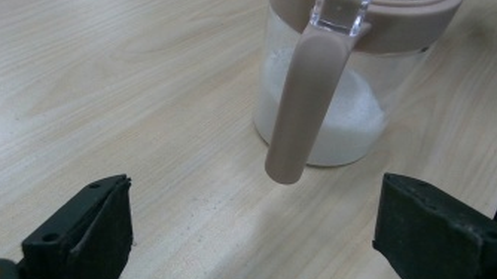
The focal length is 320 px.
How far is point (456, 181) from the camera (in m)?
0.183
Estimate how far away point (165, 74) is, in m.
0.232
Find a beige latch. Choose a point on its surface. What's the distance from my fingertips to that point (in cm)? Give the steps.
Where the fingertips would meet: at (258, 186), depth ~ 11.2 cm
Beige latch: at (304, 101), depth ~ 11.7 cm
Forward = object depth - fingertip depth = 11.7 - 11.2 = 0.5 cm
Right of the fingertips ~ 1.7 cm
Down from the fingertips ~ -3.0 cm
Total distance = sqrt(forward**2 + right**2 + down**2) = sqrt(0.5**2 + 1.7**2 + (-3.0)**2) = 3.5 cm
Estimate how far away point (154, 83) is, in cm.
22.4
